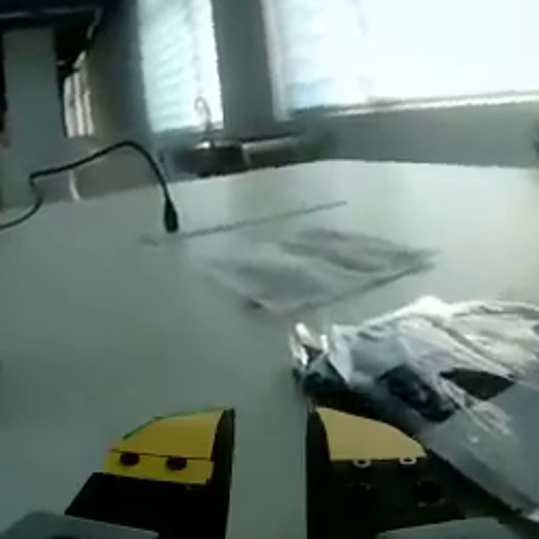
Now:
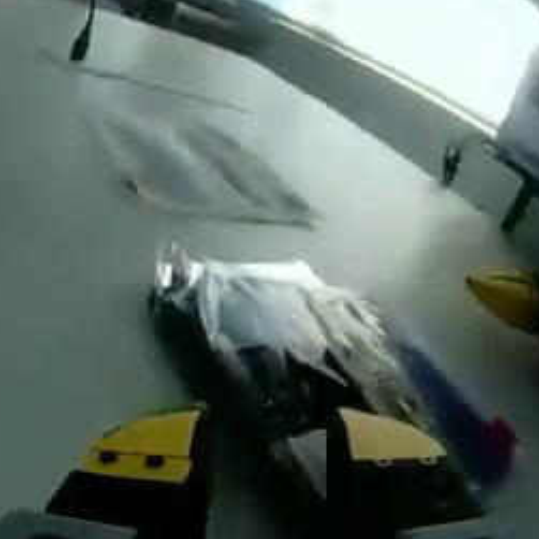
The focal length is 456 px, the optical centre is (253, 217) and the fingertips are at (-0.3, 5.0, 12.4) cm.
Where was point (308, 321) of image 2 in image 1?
[435, 335]
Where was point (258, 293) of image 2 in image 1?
[384, 332]
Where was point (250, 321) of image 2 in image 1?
[380, 354]
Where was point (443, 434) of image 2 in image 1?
out of view
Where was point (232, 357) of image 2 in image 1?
[372, 386]
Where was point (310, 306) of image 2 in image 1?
[437, 324]
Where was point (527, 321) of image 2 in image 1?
out of view
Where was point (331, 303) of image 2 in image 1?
[460, 315]
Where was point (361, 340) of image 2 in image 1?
[497, 331]
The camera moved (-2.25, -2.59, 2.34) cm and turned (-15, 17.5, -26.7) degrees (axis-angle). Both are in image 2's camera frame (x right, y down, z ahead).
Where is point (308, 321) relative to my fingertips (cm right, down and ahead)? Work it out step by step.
In image 1: (435, 335)
Lens distortion: too large to triangulate
Estimated depth ≈ 18.9 cm
Right of the camera = (x - centre x) × depth / focal length = (308 - 253) × 18.9 / 456 = 2.3 cm
Down from the camera = (y - centre y) × depth / focal length = (321 - 217) × 18.9 / 456 = 4.3 cm
From the fingertips = (right, down, depth) - fingertips = (2.3, 4.3, 18.9) - (-0.3, 5.0, 12.4) = (2.6, -0.7, 6.5) cm
If I closed now, would that point be between the fingertips? no
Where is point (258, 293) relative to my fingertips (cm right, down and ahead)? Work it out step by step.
In image 1: (384, 332)
Lens distortion: too large to triangulate
Estimated depth ≈ 18.8 cm
Right of the camera = (x - centre x) × depth / focal length = (258 - 253) × 18.8 / 456 = 0.2 cm
Down from the camera = (y - centre y) × depth / focal length = (293 - 217) × 18.8 / 456 = 3.1 cm
From the fingertips = (right, down, depth) - fingertips = (0.2, 3.1, 18.8) - (-0.3, 5.0, 12.4) = (0.5, -1.9, 6.4) cm
If I closed now, would that point be between the fingertips? no
